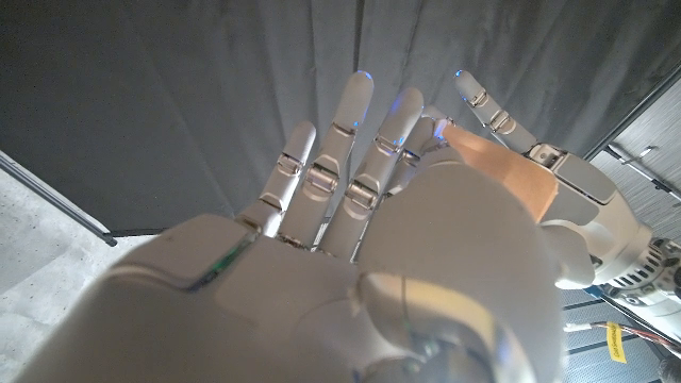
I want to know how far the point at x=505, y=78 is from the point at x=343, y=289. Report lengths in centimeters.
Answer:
About 67 centimeters.
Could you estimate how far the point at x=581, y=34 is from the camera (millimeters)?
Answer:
491 millimeters, roughly.
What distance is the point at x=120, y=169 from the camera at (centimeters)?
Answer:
58 centimeters, roughly.
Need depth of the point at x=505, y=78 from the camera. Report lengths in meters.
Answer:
The camera is 0.54 meters from the point at x=505, y=78.
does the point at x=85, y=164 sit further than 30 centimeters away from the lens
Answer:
yep
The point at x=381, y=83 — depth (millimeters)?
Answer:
Estimated at 516 millimeters.
